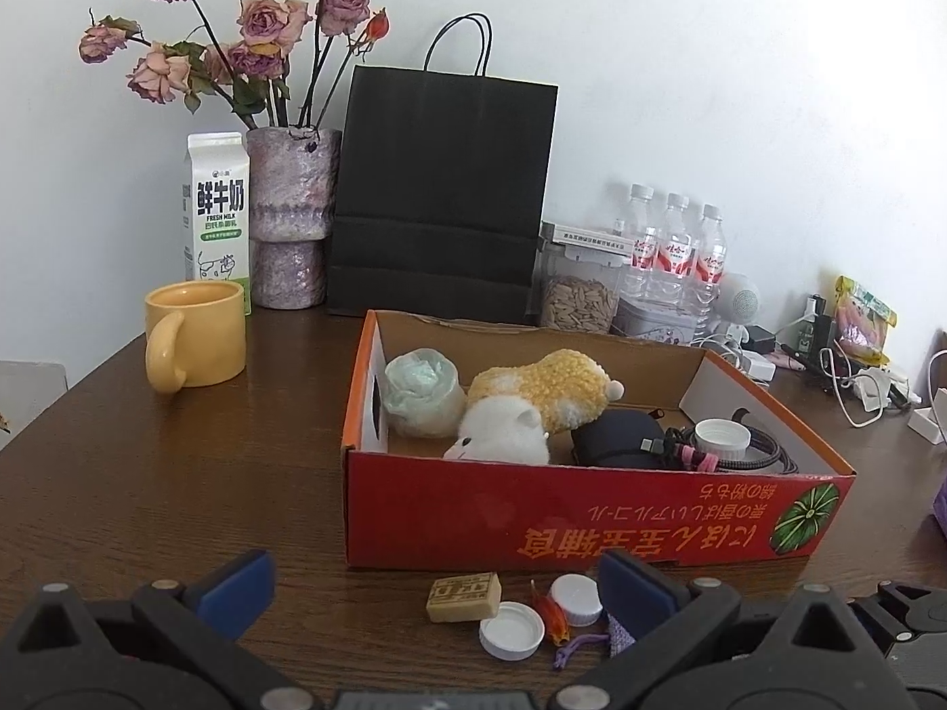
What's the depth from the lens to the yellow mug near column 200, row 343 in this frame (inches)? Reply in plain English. The estimated depth of the yellow mug near column 200, row 343 from the camera is 15.5 inches.
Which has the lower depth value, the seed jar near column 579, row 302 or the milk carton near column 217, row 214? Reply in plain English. Out of the seed jar near column 579, row 302 and the milk carton near column 217, row 214, closest to the camera is the milk carton.
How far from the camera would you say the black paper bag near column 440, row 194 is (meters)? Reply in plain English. Measured from the camera, the black paper bag near column 440, row 194 is 0.567 meters away.
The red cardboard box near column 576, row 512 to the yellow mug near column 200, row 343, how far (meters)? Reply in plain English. The direct distance between the red cardboard box near column 576, row 512 and the yellow mug near column 200, row 343 works out to 0.331 meters.
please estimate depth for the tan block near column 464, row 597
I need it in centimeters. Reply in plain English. From the lens, the tan block near column 464, row 597 is about 22.0 centimeters away.
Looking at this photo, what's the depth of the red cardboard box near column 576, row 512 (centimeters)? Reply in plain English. The red cardboard box near column 576, row 512 has a depth from the camera of 23.8 centimeters.
